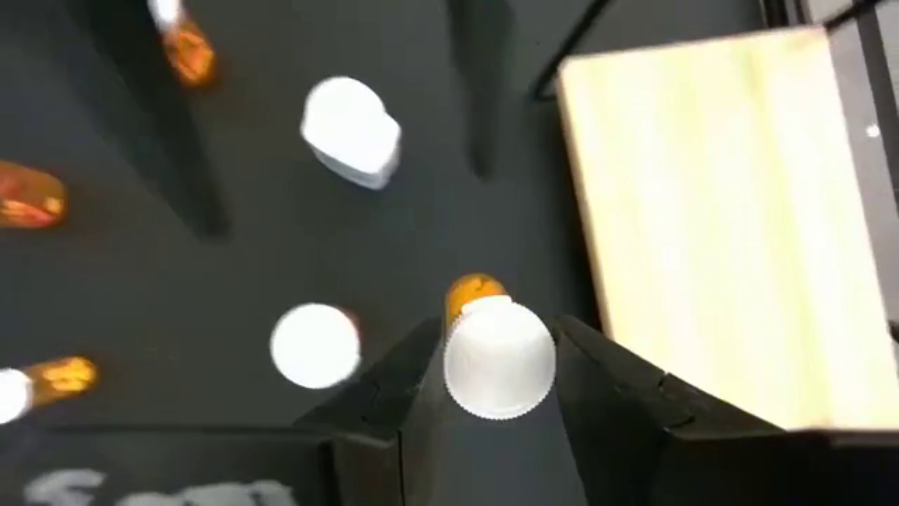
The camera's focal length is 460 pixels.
### Which way should the camera pan to push the small bottle near (61, 378) further from the centre of the view, left or right?
Right.

### Trading the positions of the small bottle near (61, 378) and the white cap near (316, 346), which of them, the small bottle near (61, 378) or the white cap near (316, 346), moves to the left?
The white cap.

